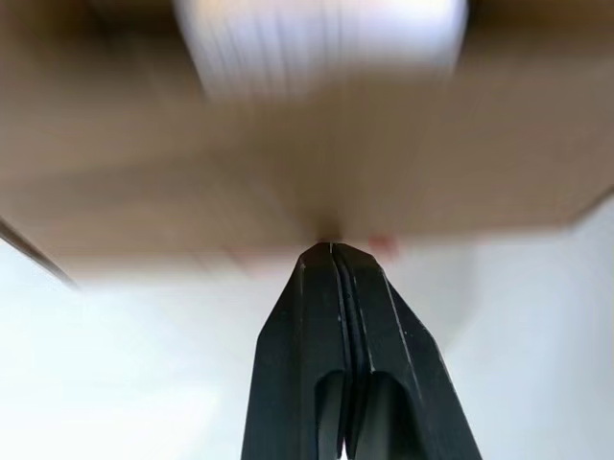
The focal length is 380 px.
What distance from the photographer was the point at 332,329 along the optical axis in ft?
0.20

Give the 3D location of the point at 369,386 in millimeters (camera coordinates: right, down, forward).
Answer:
(10, 24, 59)

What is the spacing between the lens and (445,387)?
58mm

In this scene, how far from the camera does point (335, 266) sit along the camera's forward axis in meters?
0.07

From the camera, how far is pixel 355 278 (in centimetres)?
7.1

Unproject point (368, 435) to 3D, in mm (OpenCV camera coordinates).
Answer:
(10, 34, 62)

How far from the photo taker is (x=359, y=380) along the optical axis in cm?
5.9

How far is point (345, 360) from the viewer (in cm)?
5.9

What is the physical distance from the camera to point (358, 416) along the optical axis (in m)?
0.06

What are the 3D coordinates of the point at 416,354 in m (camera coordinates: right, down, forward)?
(0.018, 0.020, 0.061)

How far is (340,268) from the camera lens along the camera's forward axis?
0.247 feet

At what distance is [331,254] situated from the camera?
0.253 feet
